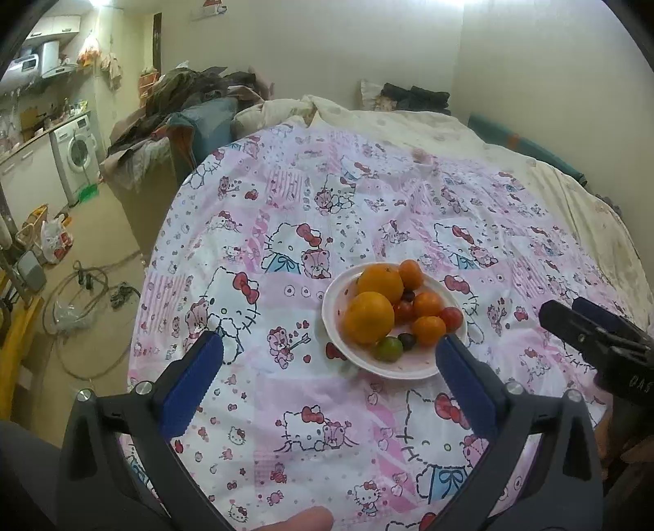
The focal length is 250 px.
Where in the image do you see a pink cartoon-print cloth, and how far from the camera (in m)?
[286, 229], 0.438 m

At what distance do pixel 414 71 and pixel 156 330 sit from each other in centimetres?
193.7

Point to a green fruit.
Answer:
(388, 348)

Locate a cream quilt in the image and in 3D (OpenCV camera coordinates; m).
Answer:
(429, 123), at (0.557, -0.767, 1.155)

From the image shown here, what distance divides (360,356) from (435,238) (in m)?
0.30

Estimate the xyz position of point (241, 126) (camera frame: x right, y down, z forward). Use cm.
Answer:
(-29.7, -46.2, 73.1)

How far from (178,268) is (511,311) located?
1.836 ft

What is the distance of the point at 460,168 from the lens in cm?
77.1

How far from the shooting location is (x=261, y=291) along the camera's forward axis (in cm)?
32.6

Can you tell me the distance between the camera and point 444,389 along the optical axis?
252mm

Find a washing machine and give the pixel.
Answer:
[78, 155]

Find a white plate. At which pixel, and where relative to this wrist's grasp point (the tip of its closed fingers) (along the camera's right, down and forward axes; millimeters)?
(409, 370), offset (94, 91, 134)

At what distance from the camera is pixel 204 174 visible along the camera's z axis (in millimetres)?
435

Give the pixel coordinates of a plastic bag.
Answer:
[55, 241]

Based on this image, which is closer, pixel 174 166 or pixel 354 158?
pixel 174 166

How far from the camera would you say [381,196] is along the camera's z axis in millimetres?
569

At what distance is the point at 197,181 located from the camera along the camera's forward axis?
0.42 metres

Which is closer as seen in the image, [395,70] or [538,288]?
[538,288]

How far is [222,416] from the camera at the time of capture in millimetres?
195

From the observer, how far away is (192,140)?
40.5 centimetres

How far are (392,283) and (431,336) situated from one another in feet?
0.29

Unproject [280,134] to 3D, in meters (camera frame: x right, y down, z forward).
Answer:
(-0.143, -0.383, 0.674)

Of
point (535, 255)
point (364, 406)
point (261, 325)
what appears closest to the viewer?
point (364, 406)
